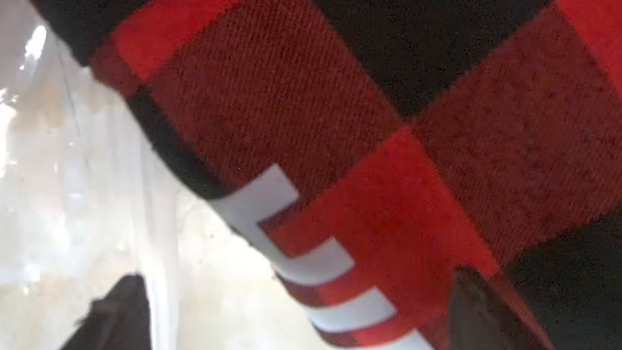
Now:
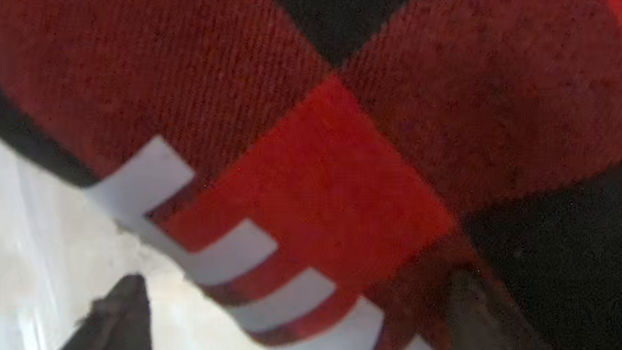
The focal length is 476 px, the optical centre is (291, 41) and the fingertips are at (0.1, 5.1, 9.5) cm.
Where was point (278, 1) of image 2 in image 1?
[366, 69]
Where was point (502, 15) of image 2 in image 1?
[533, 89]
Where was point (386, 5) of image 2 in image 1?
[447, 77]
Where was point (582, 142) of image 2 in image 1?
[594, 184]
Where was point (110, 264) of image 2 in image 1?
[196, 262]
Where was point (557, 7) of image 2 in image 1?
[575, 84]
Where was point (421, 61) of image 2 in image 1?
[472, 120]
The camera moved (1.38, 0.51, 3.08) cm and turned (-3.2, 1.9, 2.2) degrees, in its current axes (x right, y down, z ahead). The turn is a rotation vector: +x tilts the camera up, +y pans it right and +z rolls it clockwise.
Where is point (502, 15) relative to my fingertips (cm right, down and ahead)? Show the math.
Match in image 1: (533, 89)
Lens distortion: small, but non-square pixels can throw off triangulation
Depth ≈ 8.2 cm
Right of the camera = (x − centre x) × depth / focal length = (502 − 291) × 8.2 / 476 = 3.6 cm
Down from the camera = (y − centre y) × depth / focal length = (15 − 41) × 8.2 / 476 = -0.4 cm
From the fingertips = (right, down, depth) − fingertips = (3.6, -0.4, 8.2) − (0.1, 5.1, 9.5) = (3.5, -5.5, -1.3) cm
Is that point where the fingertips would close? no
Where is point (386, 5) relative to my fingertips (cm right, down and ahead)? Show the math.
Match in image 1: (447, 77)
Lens distortion: small, but non-square pixels can throw off triangulation
Depth ≈ 8.1 cm
Right of the camera = (x − centre x) × depth / focal length = (386 − 291) × 8.1 / 476 = 1.6 cm
Down from the camera = (y − centre y) × depth / focal length = (5 − 41) × 8.1 / 476 = -0.6 cm
From the fingertips = (right, down, depth) − fingertips = (1.6, -0.6, 8.1) − (0.1, 5.1, 9.5) = (1.5, -5.7, -1.4) cm
Is that point where the fingertips would close? no
